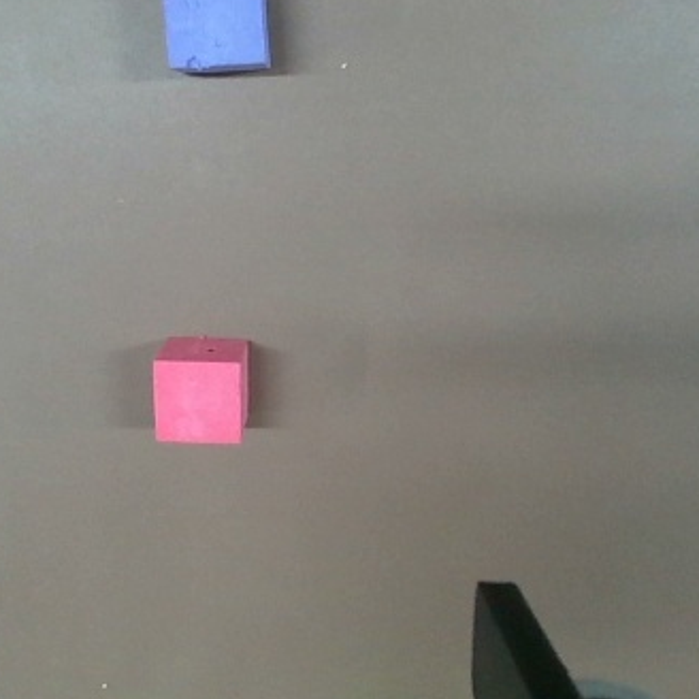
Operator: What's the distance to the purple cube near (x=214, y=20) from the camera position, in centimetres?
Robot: About 51 cm.
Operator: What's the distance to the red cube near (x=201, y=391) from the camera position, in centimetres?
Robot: About 56 cm.
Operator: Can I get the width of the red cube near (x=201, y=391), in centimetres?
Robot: About 7 cm.
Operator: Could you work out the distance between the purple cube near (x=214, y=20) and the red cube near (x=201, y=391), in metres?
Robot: About 0.24 m.
